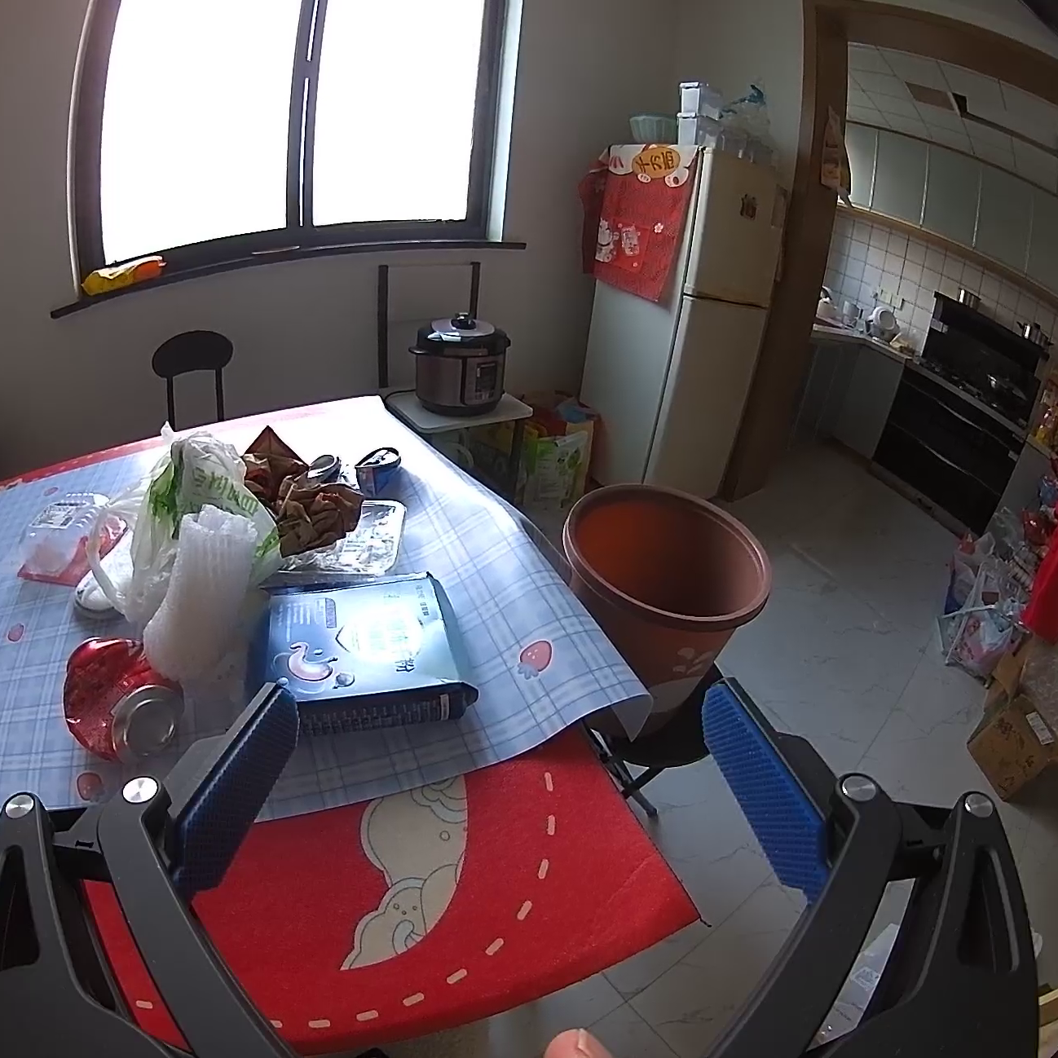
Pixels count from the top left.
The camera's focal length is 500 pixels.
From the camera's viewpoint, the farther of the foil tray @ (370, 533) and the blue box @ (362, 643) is the foil tray.
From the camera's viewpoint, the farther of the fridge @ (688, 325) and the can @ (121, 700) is the fridge.
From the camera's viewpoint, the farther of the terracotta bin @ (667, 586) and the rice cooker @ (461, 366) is the rice cooker.
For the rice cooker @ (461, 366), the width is 10.4 in.
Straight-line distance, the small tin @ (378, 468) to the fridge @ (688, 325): 50.1 in.
